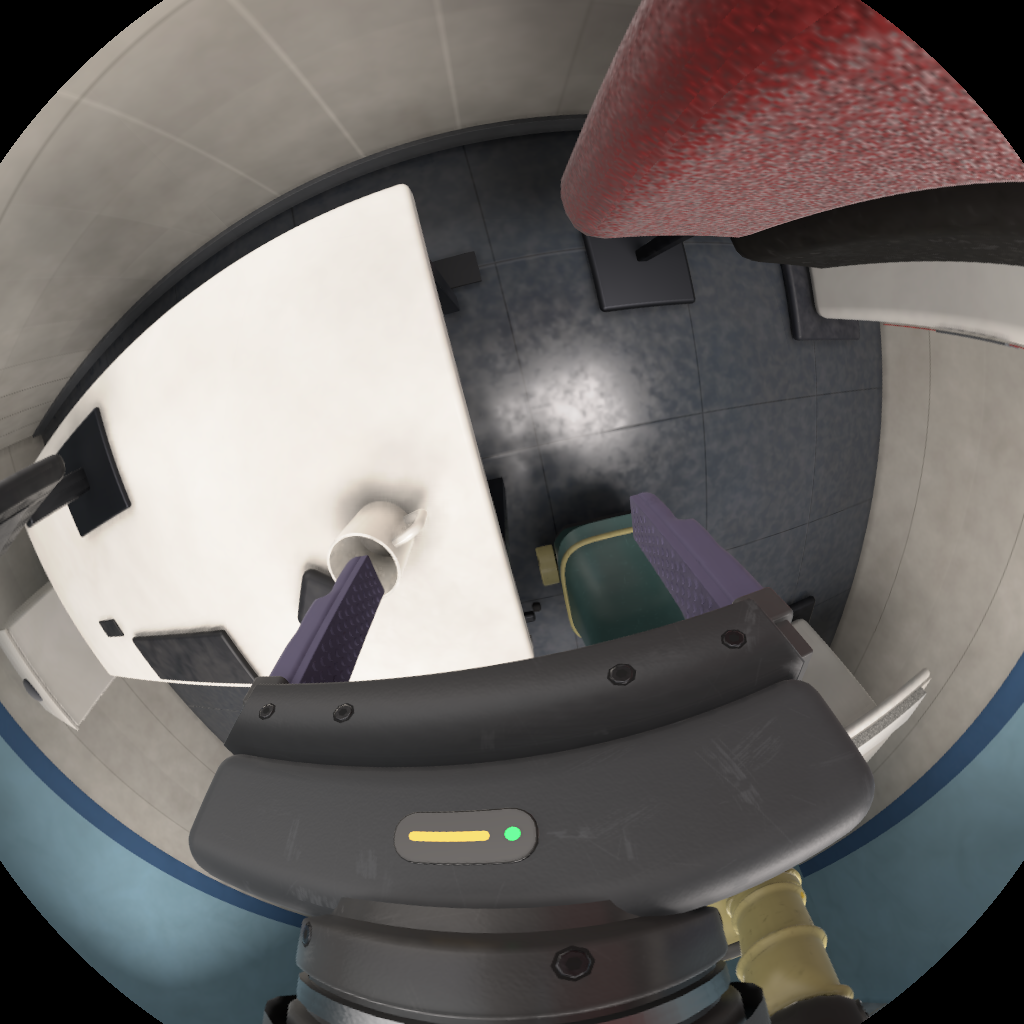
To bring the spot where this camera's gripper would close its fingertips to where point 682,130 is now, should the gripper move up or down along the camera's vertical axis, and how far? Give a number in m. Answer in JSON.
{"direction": "up", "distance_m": 0.300}

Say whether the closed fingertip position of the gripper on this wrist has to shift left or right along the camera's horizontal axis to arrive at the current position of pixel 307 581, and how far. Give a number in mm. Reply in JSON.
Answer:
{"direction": "left", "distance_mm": 280}

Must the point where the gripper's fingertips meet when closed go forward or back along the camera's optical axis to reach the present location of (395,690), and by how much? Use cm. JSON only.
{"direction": "back", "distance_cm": 9.0}

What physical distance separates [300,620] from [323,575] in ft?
0.32

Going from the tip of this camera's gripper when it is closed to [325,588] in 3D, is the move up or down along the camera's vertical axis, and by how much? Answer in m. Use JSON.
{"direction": "down", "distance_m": 0.091}

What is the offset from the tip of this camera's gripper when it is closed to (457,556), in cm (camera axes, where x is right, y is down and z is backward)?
(-6.6, 4.4, -33.2)

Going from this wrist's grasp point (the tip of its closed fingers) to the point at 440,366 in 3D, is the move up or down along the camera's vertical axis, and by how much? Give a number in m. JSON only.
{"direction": "up", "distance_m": 0.176}

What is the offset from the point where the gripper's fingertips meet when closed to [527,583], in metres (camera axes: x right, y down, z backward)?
(0.064, 0.258, -1.253)

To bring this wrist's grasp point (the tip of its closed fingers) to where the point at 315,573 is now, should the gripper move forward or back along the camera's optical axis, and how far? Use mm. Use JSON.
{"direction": "forward", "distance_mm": 317}

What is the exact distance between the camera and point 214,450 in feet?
1.33

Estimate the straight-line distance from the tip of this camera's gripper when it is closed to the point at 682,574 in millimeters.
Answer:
75

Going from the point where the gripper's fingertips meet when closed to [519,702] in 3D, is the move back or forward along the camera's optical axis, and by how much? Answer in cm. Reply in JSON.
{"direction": "back", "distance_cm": 9.7}

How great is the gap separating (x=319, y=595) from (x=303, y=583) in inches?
1.13

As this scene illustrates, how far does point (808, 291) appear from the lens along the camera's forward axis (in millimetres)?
909

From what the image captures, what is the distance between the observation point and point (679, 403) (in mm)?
1143

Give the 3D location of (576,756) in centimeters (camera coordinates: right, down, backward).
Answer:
(0.9, 3.4, -4.3)

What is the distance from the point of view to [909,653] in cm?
104.7

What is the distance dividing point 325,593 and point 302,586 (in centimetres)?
3.9

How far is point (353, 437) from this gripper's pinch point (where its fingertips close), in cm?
33.7

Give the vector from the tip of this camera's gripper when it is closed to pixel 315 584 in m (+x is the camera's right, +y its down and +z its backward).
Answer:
(-0.268, 0.086, -0.311)
